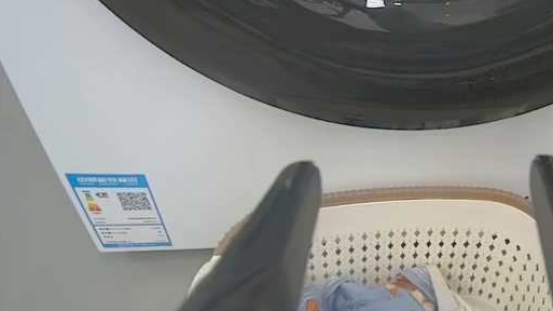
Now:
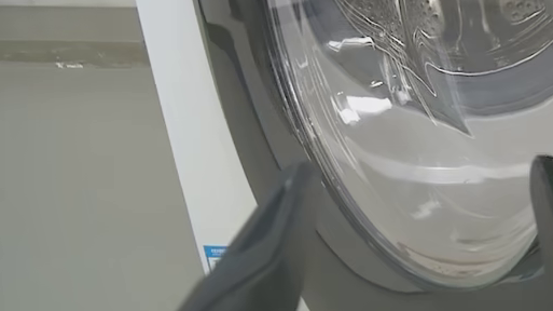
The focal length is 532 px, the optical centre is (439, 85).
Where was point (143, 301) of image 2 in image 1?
[9, 236]
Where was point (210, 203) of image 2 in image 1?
[66, 124]
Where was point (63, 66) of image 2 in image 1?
out of view
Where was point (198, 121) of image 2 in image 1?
[28, 15]
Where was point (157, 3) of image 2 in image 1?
out of view
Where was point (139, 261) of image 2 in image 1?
[4, 186]
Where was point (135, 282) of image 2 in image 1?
out of view
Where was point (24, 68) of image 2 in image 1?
out of view
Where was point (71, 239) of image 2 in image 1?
out of view
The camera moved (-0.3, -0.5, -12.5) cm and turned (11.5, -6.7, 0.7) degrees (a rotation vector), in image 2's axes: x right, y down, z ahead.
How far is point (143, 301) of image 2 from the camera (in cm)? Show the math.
In image 1: (9, 236)
Lens distortion: too large to triangulate
Depth by eye ≈ 66.0 cm
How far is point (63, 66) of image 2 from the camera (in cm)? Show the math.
In image 1: out of view, so can't triangulate
Depth by eye ≈ 124.4 cm
